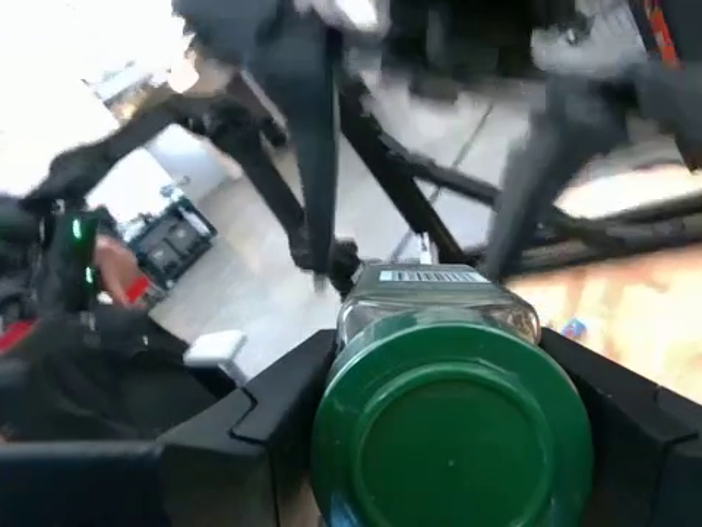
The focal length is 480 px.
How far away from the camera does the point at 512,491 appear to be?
2.64 inches

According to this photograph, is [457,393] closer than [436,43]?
Yes

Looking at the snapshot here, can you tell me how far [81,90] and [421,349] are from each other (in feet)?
15.88

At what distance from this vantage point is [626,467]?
0.06 meters

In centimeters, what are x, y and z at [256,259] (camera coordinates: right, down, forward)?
(-86.1, -3.3, 443.5)

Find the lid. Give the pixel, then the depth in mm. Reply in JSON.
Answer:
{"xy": [454, 415], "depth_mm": 68}

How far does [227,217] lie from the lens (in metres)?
5.48

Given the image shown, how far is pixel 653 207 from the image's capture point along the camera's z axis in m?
0.57

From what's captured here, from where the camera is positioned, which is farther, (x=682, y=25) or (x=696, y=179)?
(x=696, y=179)

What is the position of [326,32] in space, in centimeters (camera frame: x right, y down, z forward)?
(-0.8, -7.5, 15.5)

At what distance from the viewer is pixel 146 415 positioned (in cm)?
139.1

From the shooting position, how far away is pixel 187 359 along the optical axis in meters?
1.41

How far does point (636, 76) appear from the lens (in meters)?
0.16

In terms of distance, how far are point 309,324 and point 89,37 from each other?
323.2 cm

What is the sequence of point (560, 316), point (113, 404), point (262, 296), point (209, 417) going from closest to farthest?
point (209, 417)
point (560, 316)
point (113, 404)
point (262, 296)

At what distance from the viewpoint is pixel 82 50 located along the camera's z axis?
4.08 m

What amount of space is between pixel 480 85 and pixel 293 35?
0.225 ft

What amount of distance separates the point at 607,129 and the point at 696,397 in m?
0.33
